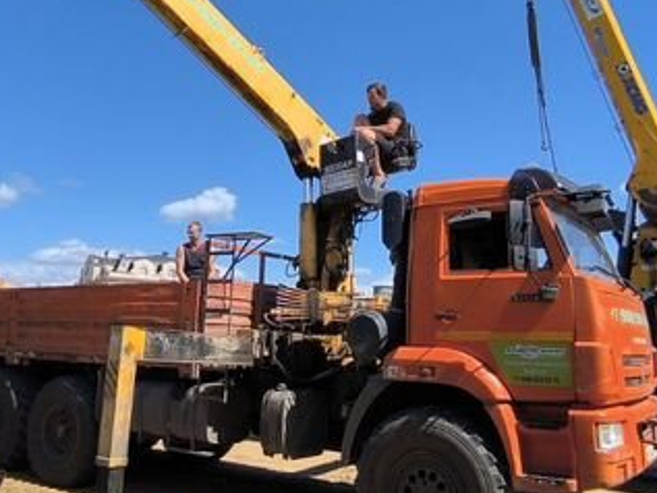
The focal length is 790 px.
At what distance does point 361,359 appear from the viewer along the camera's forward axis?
261 inches

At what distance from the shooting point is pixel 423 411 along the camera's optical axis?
6164 millimetres

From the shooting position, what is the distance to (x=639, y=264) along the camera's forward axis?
10.9 meters

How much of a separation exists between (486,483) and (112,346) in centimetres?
285

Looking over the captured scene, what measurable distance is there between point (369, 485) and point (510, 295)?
180 centimetres

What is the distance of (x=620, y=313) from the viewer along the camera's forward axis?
6.28 meters

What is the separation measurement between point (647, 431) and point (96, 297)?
205 inches

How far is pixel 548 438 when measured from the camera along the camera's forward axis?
5.76 meters

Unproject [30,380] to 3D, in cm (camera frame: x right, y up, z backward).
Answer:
(-336, -149, -884)

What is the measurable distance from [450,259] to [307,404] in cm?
192

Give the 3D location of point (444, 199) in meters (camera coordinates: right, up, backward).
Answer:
(0.94, 0.39, -6.49)

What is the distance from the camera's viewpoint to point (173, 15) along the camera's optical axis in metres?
8.82

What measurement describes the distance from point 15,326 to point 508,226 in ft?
18.5

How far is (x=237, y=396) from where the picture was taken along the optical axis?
7.64 m

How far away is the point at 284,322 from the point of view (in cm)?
792

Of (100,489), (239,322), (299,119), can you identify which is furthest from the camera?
(299,119)

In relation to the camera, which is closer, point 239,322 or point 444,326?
point 444,326

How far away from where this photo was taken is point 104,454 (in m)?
5.78

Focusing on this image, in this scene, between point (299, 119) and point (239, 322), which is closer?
point (239, 322)

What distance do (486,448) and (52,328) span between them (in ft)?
15.6

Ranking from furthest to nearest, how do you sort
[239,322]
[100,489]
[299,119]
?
[299,119] → [239,322] → [100,489]

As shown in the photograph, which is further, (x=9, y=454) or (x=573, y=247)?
(x=9, y=454)

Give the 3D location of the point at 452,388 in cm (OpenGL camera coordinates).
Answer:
(95, -108, -626)
